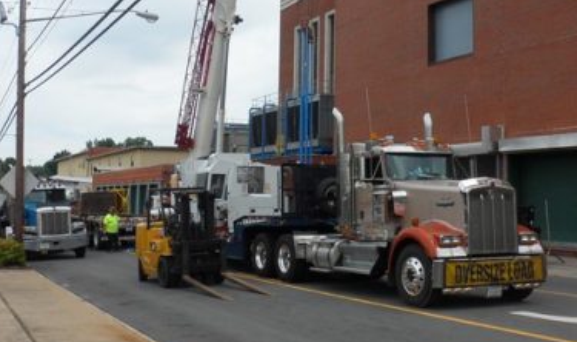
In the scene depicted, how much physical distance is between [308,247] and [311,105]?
17039 mm

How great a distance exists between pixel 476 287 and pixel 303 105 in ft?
63.1

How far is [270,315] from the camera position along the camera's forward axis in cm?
1363

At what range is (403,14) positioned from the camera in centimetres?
3551

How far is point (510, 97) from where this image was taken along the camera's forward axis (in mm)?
29587

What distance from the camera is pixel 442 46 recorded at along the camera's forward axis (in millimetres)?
33733

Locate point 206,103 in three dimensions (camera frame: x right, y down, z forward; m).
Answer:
(-2.48, -2.04, 25.57)

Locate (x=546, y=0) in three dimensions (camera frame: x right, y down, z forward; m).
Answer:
(8.53, -5.62, 28.10)

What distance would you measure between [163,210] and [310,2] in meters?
29.3

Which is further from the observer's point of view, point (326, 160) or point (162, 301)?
point (326, 160)

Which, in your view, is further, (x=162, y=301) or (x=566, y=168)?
(x=566, y=168)

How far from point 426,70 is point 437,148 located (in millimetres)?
18224

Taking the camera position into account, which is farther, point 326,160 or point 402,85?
point 402,85

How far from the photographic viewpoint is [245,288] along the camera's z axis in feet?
57.7

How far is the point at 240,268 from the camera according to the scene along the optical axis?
22655mm

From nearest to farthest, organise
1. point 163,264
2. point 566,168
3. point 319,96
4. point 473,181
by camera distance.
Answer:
point 473,181 → point 163,264 → point 566,168 → point 319,96

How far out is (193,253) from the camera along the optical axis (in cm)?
1801

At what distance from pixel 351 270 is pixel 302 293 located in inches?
44.9

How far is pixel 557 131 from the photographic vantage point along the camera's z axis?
90.4ft

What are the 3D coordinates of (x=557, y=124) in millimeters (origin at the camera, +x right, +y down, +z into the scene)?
(8670, -1520, 27564)

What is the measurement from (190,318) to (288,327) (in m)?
2.02

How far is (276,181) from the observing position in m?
22.7

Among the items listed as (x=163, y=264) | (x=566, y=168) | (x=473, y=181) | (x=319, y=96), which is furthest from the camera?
(x=319, y=96)
